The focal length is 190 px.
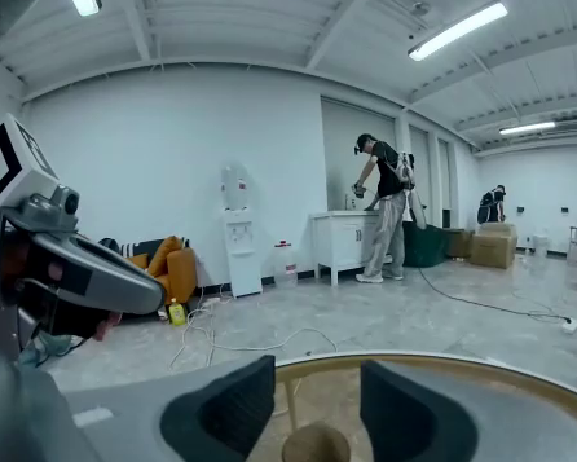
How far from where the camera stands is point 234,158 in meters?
2.231

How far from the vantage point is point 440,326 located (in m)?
0.932

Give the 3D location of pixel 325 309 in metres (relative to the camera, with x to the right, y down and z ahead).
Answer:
(0.287, 0.627, 1.453)

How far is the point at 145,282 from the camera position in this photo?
14.3 centimetres

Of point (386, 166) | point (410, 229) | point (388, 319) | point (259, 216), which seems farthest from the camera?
point (410, 229)

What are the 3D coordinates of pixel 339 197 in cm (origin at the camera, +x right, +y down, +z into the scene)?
(71.8, -49.1, 274.1)

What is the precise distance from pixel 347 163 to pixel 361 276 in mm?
1685

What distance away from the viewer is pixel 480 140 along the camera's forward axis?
11.662 ft

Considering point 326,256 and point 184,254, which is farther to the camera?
point 326,256

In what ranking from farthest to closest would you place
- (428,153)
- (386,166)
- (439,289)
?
(428,153)
(386,166)
(439,289)

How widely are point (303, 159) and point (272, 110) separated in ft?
2.446

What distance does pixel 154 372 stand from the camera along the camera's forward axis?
0.801 meters

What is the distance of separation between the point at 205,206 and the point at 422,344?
2.299 meters

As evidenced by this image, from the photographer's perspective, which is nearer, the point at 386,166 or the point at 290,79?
the point at 386,166

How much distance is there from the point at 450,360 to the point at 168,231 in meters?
2.396

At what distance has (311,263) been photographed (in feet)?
8.191

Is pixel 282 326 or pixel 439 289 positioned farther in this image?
pixel 439 289

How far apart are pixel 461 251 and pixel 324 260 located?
2615 millimetres

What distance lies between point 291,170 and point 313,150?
426mm

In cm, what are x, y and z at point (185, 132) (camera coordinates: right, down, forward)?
(-116.8, -112.5, 206.6)

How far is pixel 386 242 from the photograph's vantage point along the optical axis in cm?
193.3

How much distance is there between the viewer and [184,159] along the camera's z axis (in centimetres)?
206.8

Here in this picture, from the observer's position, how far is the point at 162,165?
78.59 inches
